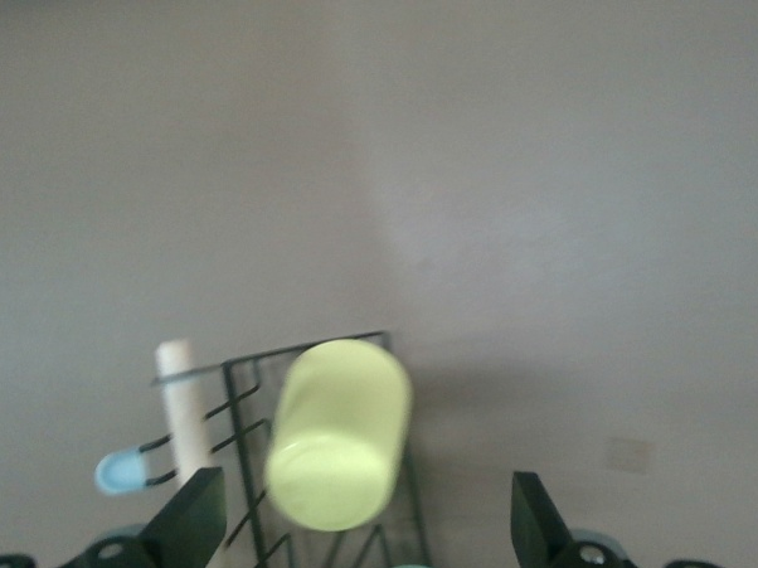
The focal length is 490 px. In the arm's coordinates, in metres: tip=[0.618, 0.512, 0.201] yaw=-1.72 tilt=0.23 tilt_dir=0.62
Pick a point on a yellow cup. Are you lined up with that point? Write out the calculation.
Yellow cup: at (338, 433)
Going straight down, the gripper lands at: (386, 461)
Gap right in the picture: about -0.019 m
Gap up in the picture: about 0.011 m
Picture right, in the arm's axes = (cos(yaw), sin(yaw)) = (cos(-1.72), sin(-1.72)) = (-0.149, -0.989)
Picture up, in the arm's axes = (-sin(yaw), cos(yaw)) = (0.989, -0.149)
Move = gap right * picture right + gap up * picture up = -0.019 * (-0.149, -0.989) + 0.011 * (0.989, -0.149) = (0.014, 0.017) m
Target = tip + move = (0.618, 0.512) + (0.014, 0.017) = (0.632, 0.529) m
Length of the move = sqrt(0.014^2 + 0.017^2) = 0.022 m
Lined up (within 0.02 m)? 0.022 >= 0.02, so no
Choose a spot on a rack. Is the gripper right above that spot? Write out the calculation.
Rack: at (231, 399)
Going straight down, the gripper lands at: (386, 461)
Gap right in the picture: about -0.153 m
Gap up in the picture: about -0.003 m
Picture right, in the arm's axes = (cos(yaw), sin(yaw)) = (cos(-1.72), sin(-1.72)) = (-0.149, -0.989)
Picture up, in the arm's axes = (-sin(yaw), cos(yaw)) = (0.989, -0.149)
Move = gap right * picture right + gap up * picture up = -0.153 * (-0.149, -0.989) + (-0.003) * (0.989, -0.149) = (0.020, 0.152) m
Target = tip + move = (0.618, 0.512) + (0.020, 0.152) = (0.638, 0.664) m
Length of the move = sqrt(0.020^2 + 0.152^2) = 0.153 m
Lined up (within 0.02 m)? 0.153 >= 0.02, so no
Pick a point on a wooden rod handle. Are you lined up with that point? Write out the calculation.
Wooden rod handle: at (189, 428)
Going straight down, the gripper lands at: (386, 461)
Gap right in the picture: about -0.085 m
Gap up in the picture: about 0.011 m
Picture right, in the arm's axes = (cos(yaw), sin(yaw)) = (cos(-1.72), sin(-1.72)) = (-0.149, -0.989)
Picture up, in the arm's axes = (-sin(yaw), cos(yaw)) = (0.989, -0.149)
Move = gap right * picture right + gap up * picture up = -0.085 * (-0.149, -0.989) + 0.011 * (0.989, -0.149) = (0.024, 0.082) m
Target = tip + move = (0.618, 0.512) + (0.024, 0.082) = (0.642, 0.594) m
Length of the move = sqrt(0.024^2 + 0.082^2) = 0.085 m
Lined up (within 0.02 m)? 0.085 >= 0.02, so no
